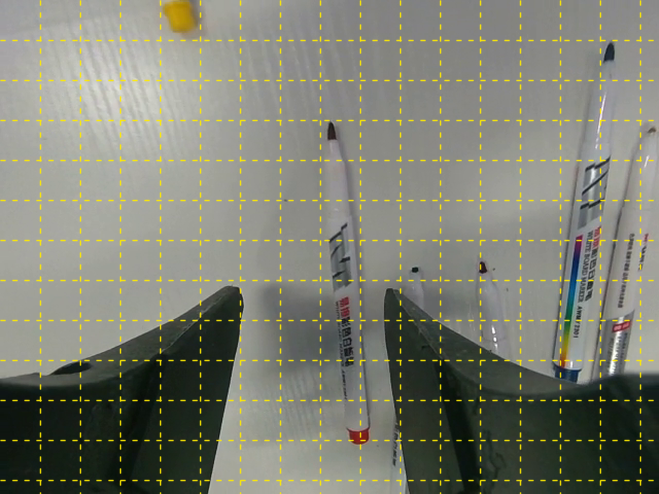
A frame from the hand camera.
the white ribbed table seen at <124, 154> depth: 15.7 cm
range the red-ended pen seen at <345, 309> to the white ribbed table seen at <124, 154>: 10.7 cm
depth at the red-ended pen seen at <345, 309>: 16.4 cm
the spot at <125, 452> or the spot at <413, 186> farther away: the spot at <413, 186>
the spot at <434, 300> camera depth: 16.8 cm
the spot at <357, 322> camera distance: 16.7 cm
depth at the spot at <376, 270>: 16.6 cm
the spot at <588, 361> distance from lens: 17.4 cm
